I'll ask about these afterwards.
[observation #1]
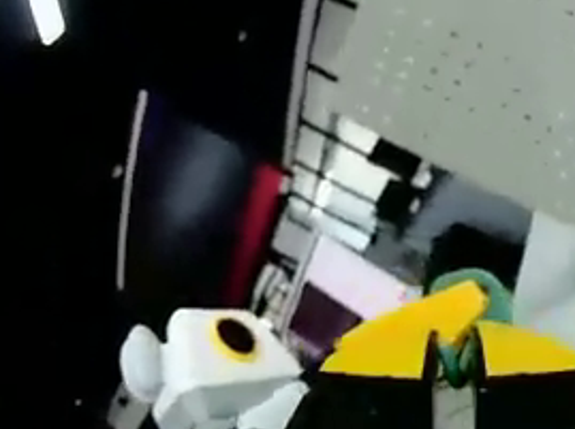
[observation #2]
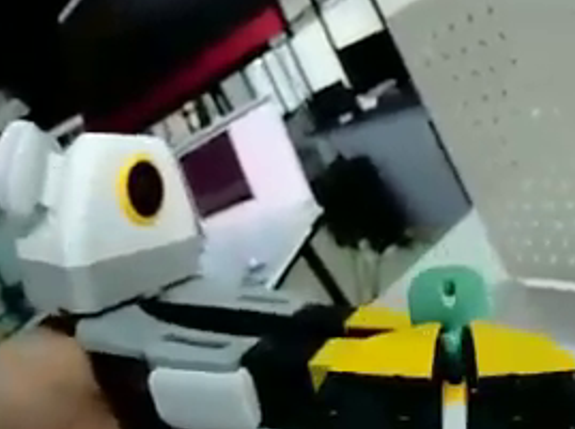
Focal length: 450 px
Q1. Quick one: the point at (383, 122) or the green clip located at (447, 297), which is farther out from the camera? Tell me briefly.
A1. The point at (383, 122) is further.

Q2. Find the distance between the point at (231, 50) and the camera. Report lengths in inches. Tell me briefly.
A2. I'd say 28.7 inches.

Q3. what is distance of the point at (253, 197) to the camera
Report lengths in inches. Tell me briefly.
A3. The camera is 37.6 inches from the point at (253, 197).

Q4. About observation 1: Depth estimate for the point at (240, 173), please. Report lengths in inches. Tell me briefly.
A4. 32.0 inches or so.

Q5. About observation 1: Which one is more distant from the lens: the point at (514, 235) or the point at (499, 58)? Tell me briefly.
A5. The point at (514, 235) is further away.

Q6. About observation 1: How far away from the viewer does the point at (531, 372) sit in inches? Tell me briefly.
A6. I'd say 3.0 inches.

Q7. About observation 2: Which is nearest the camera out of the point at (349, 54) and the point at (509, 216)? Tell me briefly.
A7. Looks like the point at (509, 216).

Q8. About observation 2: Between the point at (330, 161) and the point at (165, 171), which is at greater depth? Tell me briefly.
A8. The point at (330, 161), by depth.

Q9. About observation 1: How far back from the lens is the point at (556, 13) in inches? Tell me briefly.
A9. Maybe 10.9 inches.

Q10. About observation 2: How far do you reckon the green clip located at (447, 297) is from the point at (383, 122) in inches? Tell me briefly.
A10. Roughly 95.6 inches in a straight line.

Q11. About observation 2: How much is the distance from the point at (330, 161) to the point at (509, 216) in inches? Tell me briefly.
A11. Around 100.9 inches, point to point.

